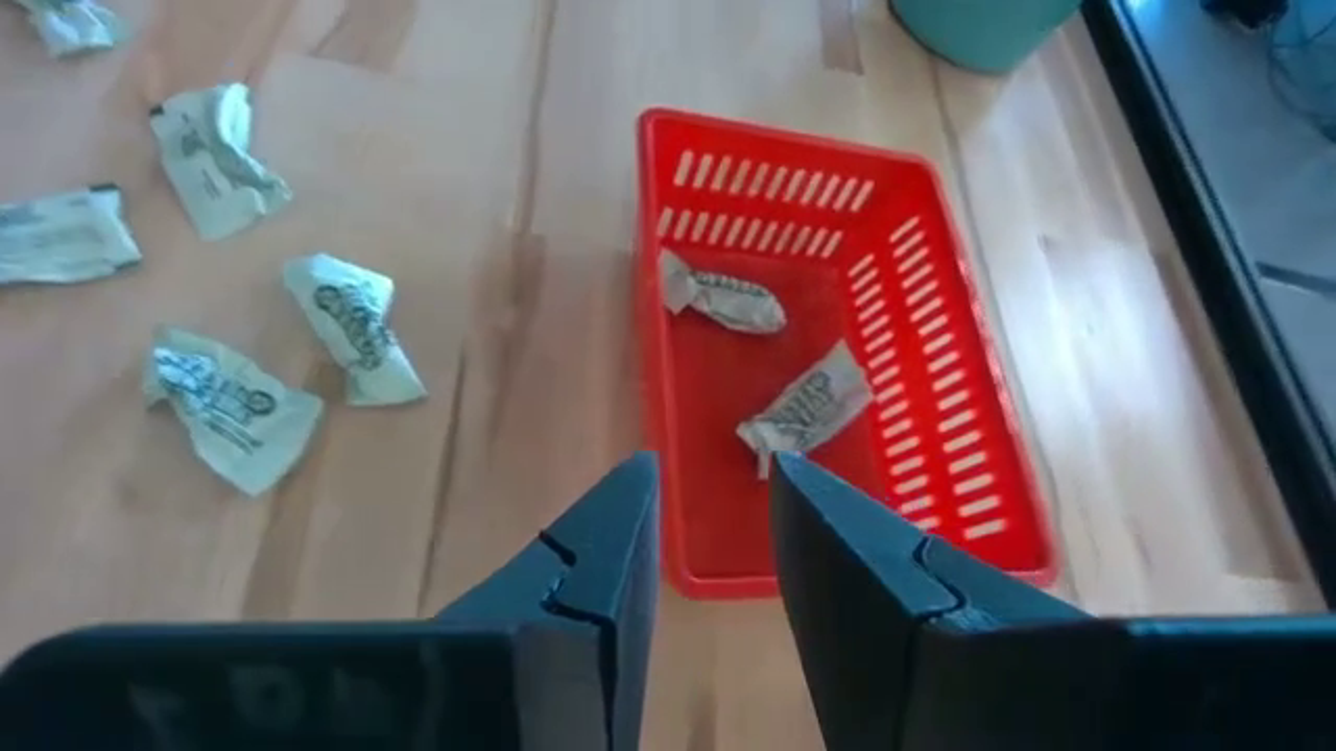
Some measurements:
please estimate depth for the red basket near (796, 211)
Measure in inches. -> ~10.1 inches
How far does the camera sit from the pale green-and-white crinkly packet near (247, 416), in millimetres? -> ~189 millimetres
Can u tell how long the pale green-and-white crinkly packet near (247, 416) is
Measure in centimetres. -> ~4.6 centimetres
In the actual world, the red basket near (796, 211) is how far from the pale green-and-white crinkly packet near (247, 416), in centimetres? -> ~19.3 centimetres
